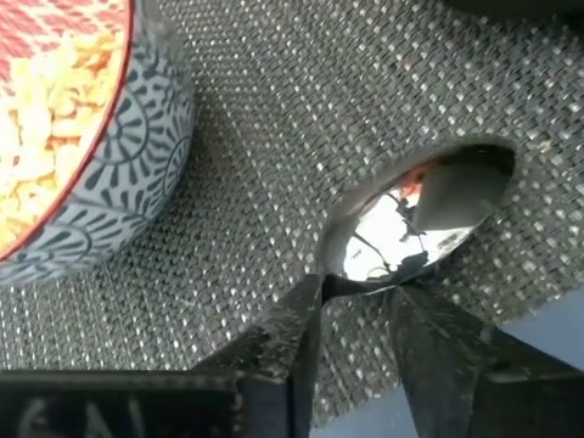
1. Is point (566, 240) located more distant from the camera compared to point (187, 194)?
No.
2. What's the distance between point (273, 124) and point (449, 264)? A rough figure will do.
Approximately 3in.
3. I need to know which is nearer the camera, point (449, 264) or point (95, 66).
Point (449, 264).
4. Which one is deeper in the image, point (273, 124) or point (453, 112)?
Point (273, 124).
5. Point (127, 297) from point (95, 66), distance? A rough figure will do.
Approximately 3in.
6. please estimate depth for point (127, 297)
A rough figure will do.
Approximately 6in.
